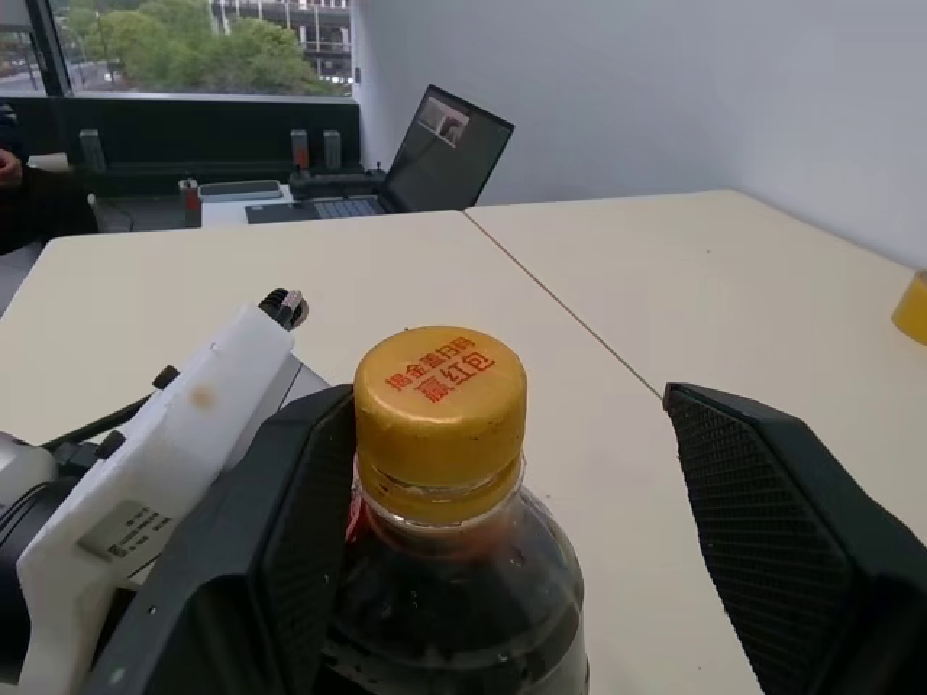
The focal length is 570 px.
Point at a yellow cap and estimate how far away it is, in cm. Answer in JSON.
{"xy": [439, 390], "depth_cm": 8.7}
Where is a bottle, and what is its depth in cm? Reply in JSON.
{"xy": [458, 601], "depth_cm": 9.6}
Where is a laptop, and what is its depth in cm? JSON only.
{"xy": [455, 141], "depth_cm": 89.3}
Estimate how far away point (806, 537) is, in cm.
6.4
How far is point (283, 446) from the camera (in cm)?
7.3
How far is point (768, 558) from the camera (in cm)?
7.1
